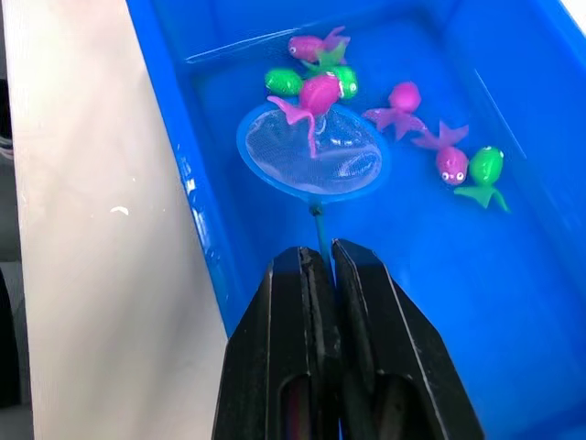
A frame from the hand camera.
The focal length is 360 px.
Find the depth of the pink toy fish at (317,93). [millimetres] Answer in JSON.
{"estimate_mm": 196}
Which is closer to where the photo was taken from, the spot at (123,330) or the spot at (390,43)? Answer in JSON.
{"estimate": "spot at (123,330)"}
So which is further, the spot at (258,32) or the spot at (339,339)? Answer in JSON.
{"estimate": "spot at (258,32)"}
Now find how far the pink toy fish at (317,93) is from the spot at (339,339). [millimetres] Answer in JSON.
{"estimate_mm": 161}
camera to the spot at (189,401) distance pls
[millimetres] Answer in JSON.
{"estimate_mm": 192}
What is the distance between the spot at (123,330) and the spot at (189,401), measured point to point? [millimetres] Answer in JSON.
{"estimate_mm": 56}
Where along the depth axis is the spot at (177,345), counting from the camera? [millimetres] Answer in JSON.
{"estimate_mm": 202}
